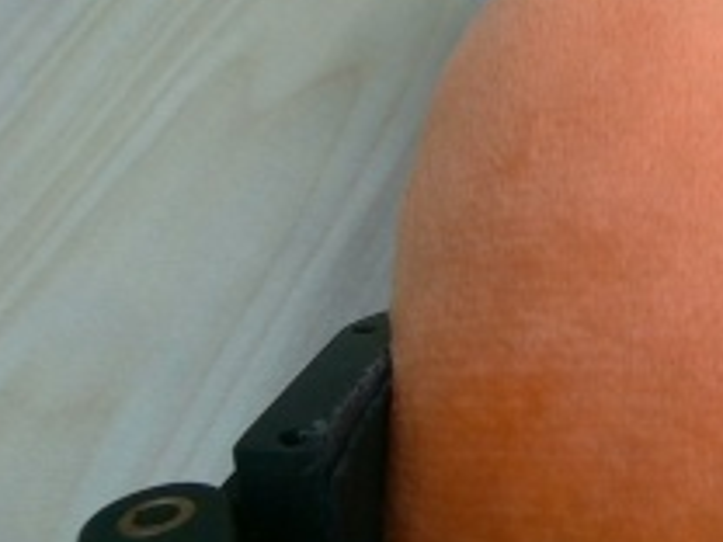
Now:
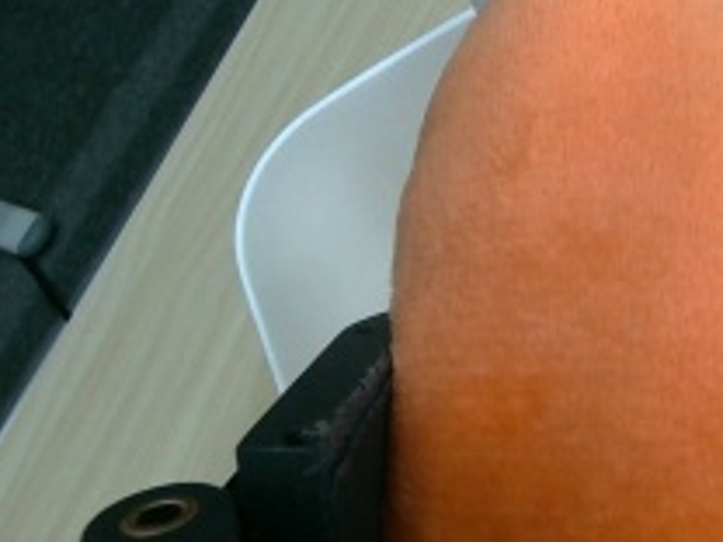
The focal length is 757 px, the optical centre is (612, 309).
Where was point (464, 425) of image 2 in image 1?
moved
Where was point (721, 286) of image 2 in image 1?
moved
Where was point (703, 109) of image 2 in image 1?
moved
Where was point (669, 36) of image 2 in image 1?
moved
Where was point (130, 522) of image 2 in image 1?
on the gripper
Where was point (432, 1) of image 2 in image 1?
out of view
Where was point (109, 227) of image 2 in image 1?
out of view
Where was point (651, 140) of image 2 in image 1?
moved
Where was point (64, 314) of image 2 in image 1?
out of view
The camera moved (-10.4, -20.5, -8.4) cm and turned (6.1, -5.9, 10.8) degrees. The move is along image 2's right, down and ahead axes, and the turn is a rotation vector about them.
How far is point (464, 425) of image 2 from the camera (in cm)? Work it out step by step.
Same point in image 1: it moved, so can't triangulate
Estimated depth ≈ 7.1 cm
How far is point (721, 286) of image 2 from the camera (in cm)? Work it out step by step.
Same point in image 1: it moved, so can't triangulate
Estimated depth ≈ 7.0 cm
